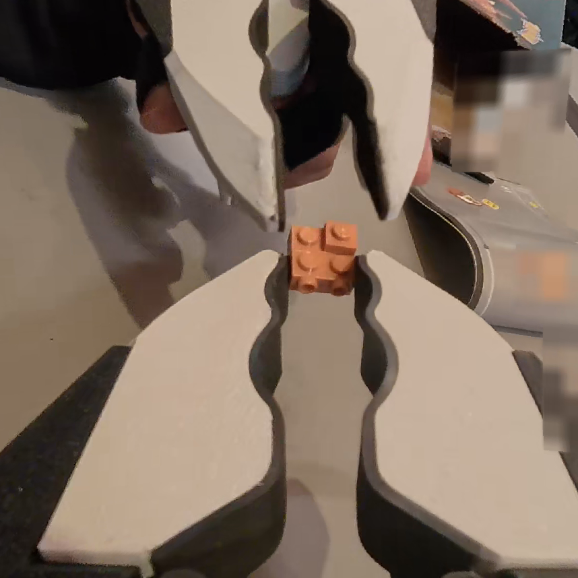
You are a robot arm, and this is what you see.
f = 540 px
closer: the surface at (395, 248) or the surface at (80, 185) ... surface at (80, 185)
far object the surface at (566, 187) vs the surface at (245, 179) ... surface at (566, 187)
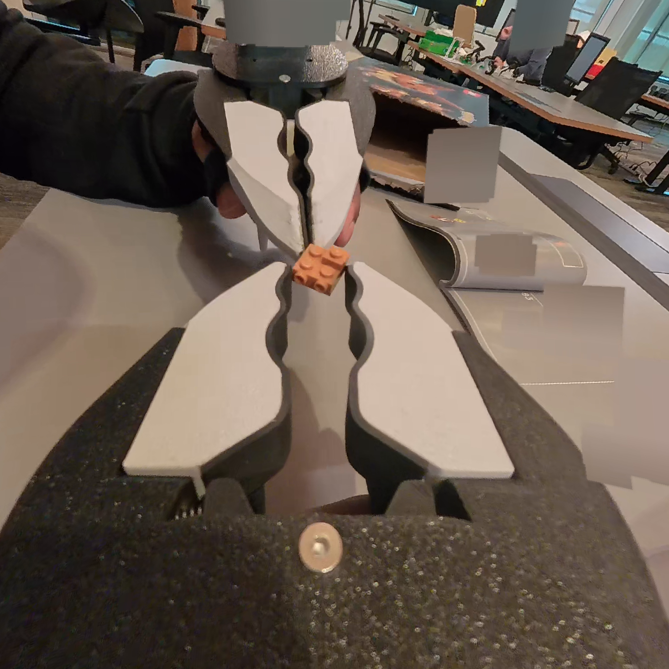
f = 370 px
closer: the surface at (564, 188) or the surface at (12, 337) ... surface at (12, 337)
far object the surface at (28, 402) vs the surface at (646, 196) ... surface at (646, 196)
